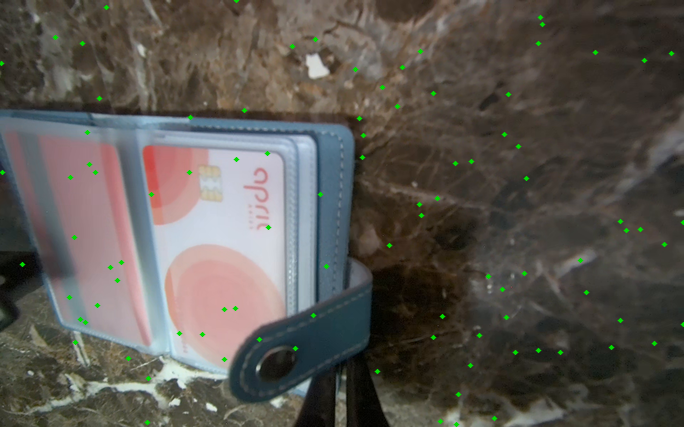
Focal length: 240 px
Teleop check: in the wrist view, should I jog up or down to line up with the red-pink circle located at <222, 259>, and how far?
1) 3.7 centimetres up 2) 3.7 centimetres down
1

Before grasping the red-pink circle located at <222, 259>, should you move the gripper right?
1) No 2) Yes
1

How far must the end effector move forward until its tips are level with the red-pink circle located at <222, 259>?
1.1 centimetres

